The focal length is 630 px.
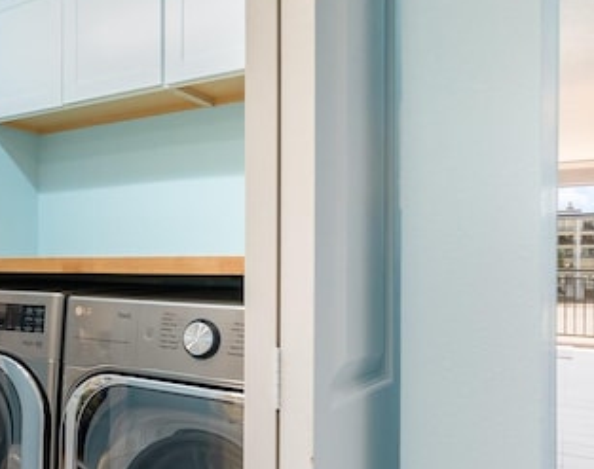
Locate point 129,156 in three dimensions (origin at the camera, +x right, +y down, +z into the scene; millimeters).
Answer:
(-669, -310, 2451)

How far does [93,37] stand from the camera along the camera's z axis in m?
2.16

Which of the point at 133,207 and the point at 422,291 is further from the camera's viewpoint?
the point at 133,207

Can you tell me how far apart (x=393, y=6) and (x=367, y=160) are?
0.93 feet

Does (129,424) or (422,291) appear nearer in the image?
(422,291)

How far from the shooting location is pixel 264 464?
2.57ft

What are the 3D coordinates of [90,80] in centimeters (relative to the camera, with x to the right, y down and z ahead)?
(-73, -54, 216)

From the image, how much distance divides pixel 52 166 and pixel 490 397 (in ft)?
7.20

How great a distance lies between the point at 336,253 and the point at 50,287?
1.18 meters

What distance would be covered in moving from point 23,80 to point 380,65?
1.78 metres

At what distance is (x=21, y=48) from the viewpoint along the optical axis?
2336mm

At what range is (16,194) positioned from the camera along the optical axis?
100 inches

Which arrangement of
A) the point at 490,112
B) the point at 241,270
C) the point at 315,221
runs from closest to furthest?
the point at 315,221, the point at 490,112, the point at 241,270

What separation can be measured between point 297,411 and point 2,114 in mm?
2095

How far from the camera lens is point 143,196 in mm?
2410

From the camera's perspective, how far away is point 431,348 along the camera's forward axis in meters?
1.02

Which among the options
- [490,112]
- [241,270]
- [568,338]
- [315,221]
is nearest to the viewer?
[315,221]

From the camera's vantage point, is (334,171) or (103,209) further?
(103,209)

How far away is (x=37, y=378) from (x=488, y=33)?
3.89ft

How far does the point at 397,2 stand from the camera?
1.07 m

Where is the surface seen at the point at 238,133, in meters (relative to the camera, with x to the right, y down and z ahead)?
(-0.22, -0.35, 2.25)

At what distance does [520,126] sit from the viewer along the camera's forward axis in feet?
3.23

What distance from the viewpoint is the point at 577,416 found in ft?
16.6
